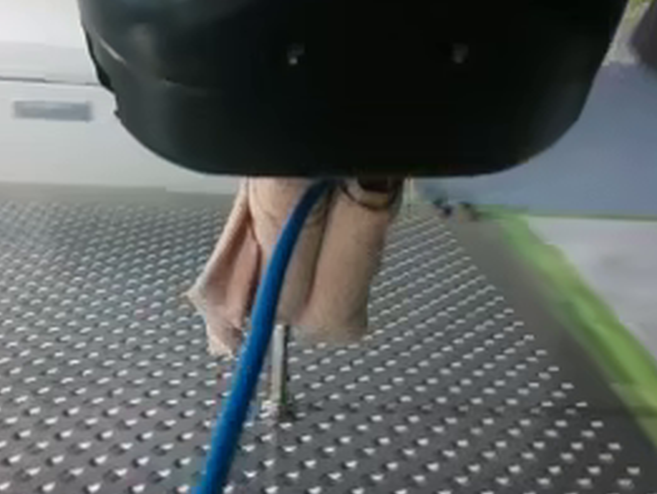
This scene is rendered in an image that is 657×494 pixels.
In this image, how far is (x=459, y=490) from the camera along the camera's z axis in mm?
363

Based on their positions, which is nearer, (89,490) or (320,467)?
(89,490)

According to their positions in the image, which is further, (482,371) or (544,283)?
(544,283)

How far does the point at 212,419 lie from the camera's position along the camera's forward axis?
39.7cm

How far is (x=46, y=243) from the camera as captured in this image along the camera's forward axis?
0.607 metres

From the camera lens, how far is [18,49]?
1287mm

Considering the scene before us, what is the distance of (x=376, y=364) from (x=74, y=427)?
0.181m

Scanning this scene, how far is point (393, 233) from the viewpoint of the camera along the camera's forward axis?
2.279 ft

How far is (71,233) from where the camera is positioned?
63.2cm

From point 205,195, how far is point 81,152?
479mm

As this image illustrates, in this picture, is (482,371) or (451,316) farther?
(451,316)

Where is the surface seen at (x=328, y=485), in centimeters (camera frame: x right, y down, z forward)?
(0.0, 11.1, 35.7)

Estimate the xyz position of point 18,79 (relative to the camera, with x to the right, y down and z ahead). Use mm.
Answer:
(-465, -252, 1120)

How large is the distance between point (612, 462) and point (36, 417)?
0.292m

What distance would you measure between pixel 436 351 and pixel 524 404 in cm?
6.8

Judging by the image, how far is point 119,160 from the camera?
1.165 metres

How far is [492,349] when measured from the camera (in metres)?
0.498

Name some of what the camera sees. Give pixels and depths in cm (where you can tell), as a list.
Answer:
- thin blue cable (240, 407)
- slim metal post (278, 381): 40.4 cm
